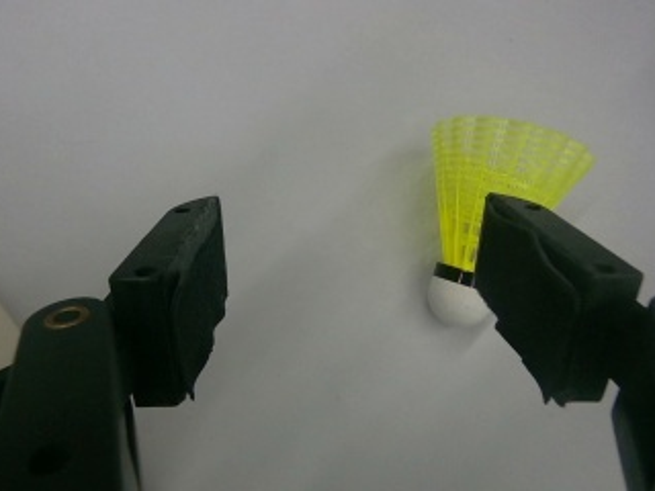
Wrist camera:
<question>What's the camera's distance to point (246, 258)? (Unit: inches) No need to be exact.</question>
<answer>8 in</answer>
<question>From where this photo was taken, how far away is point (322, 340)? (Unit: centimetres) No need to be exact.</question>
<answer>19 cm</answer>
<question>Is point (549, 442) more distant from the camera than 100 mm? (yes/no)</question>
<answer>yes</answer>
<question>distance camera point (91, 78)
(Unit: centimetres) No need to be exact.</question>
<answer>21 cm</answer>
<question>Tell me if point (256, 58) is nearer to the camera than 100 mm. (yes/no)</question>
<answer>no</answer>
